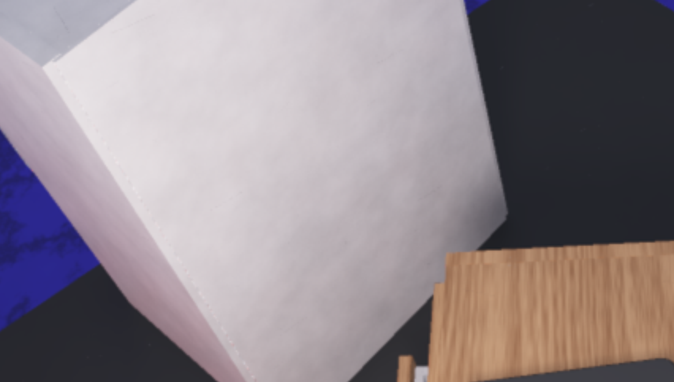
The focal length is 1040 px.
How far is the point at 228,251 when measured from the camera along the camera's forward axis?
866 millimetres

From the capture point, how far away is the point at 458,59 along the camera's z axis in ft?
3.17

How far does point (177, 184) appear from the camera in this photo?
791mm

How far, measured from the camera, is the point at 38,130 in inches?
33.55

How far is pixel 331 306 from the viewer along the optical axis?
3.303 feet

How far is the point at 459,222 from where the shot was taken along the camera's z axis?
43.39 inches

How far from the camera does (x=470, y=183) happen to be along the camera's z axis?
3.548 ft
